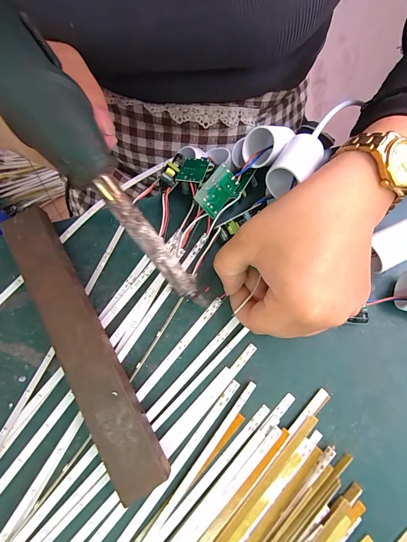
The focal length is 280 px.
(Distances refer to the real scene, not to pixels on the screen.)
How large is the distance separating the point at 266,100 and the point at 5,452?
1.245ft

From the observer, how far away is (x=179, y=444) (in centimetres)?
19.5

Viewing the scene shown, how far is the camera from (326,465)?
0.606 feet

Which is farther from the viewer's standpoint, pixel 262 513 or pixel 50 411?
pixel 50 411

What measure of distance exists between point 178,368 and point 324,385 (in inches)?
4.16

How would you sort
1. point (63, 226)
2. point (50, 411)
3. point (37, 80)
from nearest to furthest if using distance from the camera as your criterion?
point (37, 80) < point (50, 411) < point (63, 226)

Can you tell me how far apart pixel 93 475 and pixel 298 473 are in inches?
5.28

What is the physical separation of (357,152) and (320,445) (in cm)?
19.2

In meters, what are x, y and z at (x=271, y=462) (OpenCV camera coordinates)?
(0.045, 0.126, 0.185)

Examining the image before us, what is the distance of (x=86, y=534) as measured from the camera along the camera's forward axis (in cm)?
18.7

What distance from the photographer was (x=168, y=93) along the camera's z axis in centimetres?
27.4

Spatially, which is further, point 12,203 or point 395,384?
point 12,203

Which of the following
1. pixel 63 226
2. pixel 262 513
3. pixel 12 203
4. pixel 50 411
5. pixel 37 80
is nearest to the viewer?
pixel 37 80

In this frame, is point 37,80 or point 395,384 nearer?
point 37,80

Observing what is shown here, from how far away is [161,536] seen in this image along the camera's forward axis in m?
0.18

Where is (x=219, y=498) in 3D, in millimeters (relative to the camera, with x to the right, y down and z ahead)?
(11, 145, 182)

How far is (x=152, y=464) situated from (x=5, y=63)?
22.6 centimetres

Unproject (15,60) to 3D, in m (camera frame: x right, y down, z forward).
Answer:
(-0.087, -0.099, 0.134)

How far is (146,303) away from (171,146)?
0.623 ft

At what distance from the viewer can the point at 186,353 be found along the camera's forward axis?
20.6 cm

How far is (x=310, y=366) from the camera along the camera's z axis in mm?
202

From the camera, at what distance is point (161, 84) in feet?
0.85

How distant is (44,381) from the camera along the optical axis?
204mm
